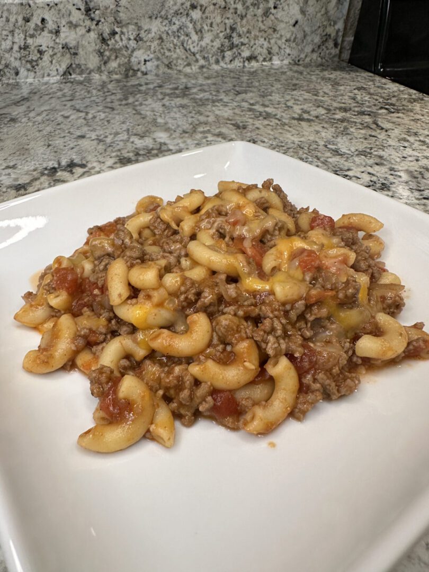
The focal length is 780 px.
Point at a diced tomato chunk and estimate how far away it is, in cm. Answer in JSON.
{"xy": [114, 403], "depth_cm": 27.4}
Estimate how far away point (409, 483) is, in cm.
24.6
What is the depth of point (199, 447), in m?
0.268
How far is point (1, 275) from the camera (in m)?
0.332
